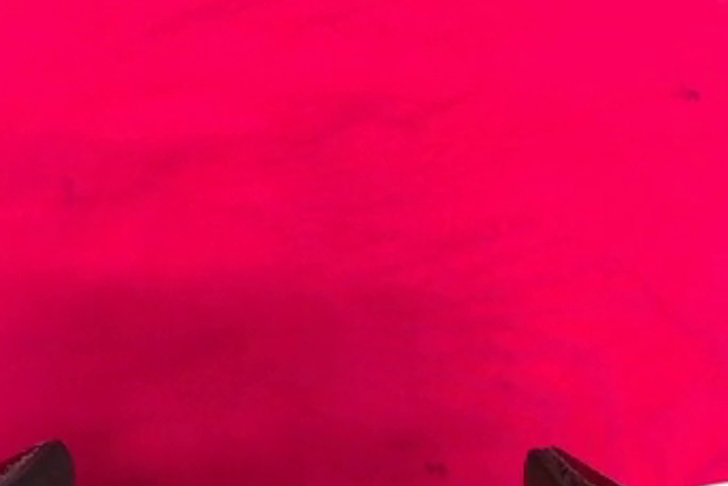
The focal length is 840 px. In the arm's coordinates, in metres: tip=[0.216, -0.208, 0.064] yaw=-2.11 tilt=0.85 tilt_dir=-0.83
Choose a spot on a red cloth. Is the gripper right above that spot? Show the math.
Red cloth: pixel (316, 180)
Spot straight below the gripper: (246, 423)
Gap right in the image: about 0.016 m
Gap up in the image: about 0.056 m
Image right, in the arm's axes = (cos(yaw), sin(yaw)) = (cos(-2.11), sin(-2.11)) = (-0.513, -0.858)
Image up, in the arm's axes = (-sin(yaw), cos(yaw)) = (0.858, -0.513)
Move = gap right * image right + gap up * image up = 0.016 * (-0.513, -0.858) + 0.056 * (0.858, -0.513) = (0.040, -0.042) m
Target = tip + move = (0.216, -0.208) + (0.040, -0.042) = (0.256, -0.250) m
Length of the move = sqrt(0.040^2 + (-0.042)^2) = 0.058 m
Lined up (within 0.02 m)? 0.058 >= 0.02, so no
